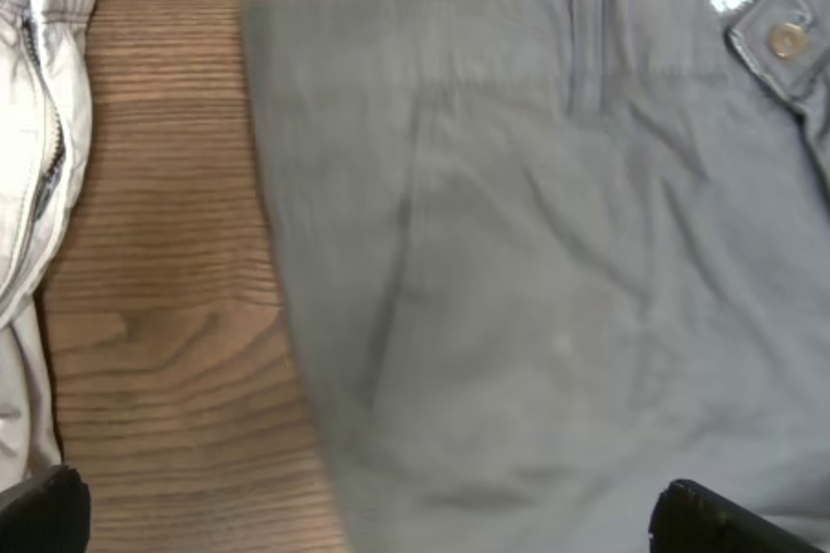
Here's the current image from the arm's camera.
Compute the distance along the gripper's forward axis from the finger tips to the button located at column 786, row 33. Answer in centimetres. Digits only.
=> 21.8
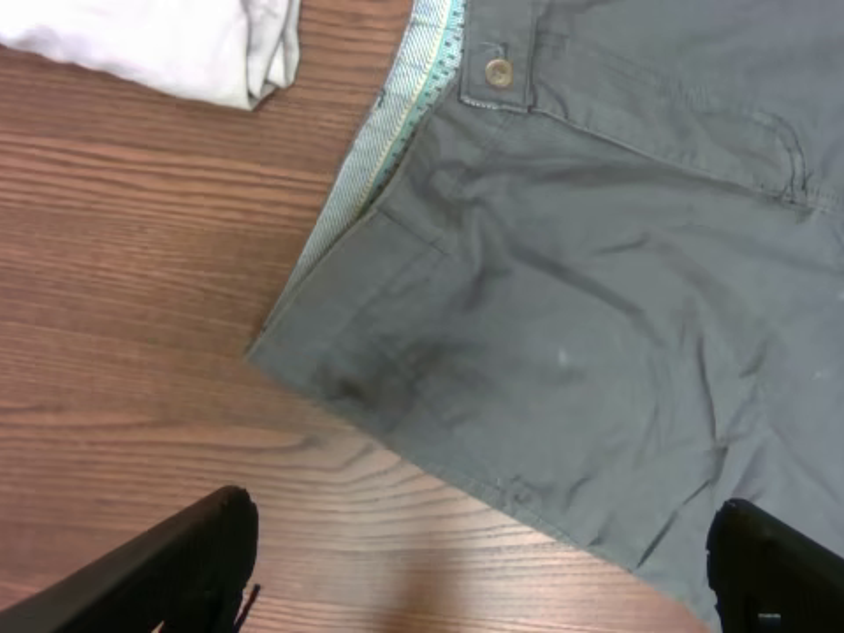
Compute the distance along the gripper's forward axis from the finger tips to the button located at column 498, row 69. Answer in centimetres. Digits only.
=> 28.0
